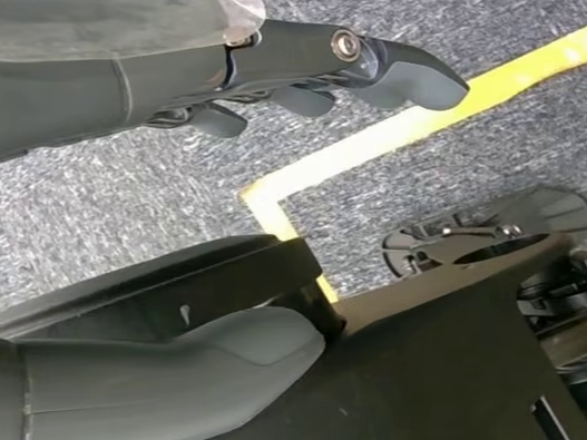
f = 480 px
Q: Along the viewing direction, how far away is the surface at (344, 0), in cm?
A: 64.3
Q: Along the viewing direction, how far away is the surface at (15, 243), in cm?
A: 88.3
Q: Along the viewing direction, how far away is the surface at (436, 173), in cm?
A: 62.7
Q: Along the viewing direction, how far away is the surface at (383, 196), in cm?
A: 65.4
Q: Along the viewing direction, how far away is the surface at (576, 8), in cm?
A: 53.5
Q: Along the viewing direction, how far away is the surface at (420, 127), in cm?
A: 61.7
